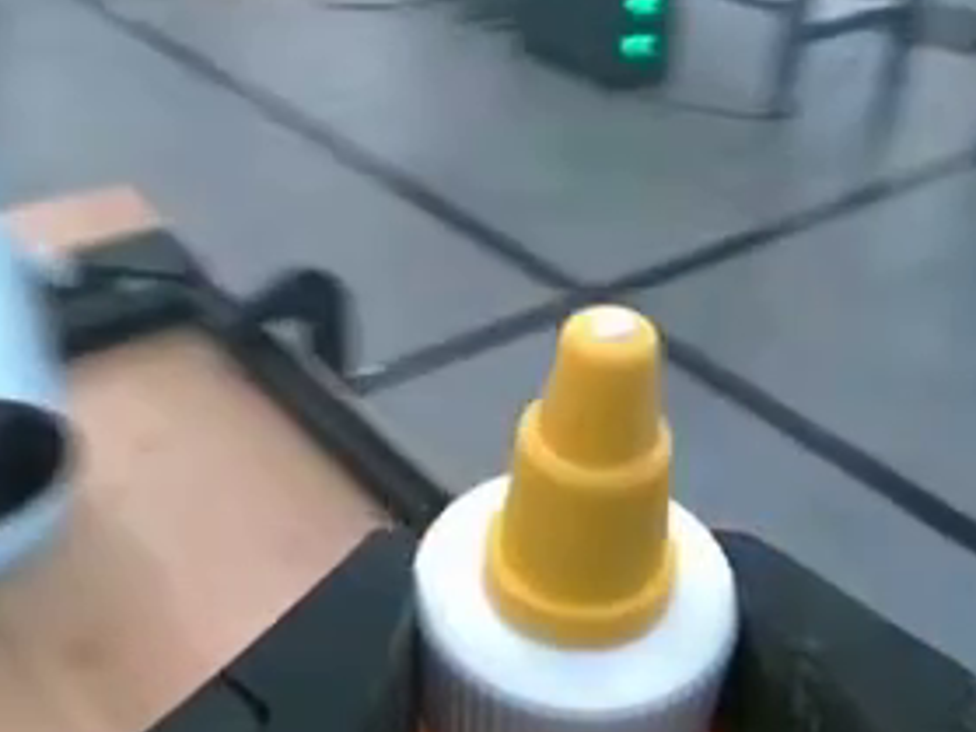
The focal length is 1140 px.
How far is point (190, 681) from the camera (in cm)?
42.9
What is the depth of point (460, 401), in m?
2.088
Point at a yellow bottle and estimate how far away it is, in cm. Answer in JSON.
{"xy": [571, 572], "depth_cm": 8.6}
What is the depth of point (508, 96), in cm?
339.4
